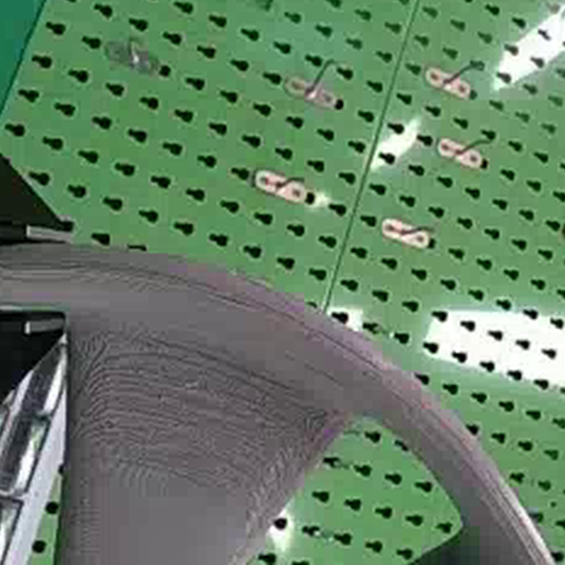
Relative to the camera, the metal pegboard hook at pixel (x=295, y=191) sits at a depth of 751 mm.
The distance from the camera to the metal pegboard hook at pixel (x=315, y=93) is 766 mm.
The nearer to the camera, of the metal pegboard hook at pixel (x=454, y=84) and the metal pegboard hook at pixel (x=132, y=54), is the metal pegboard hook at pixel (x=132, y=54).
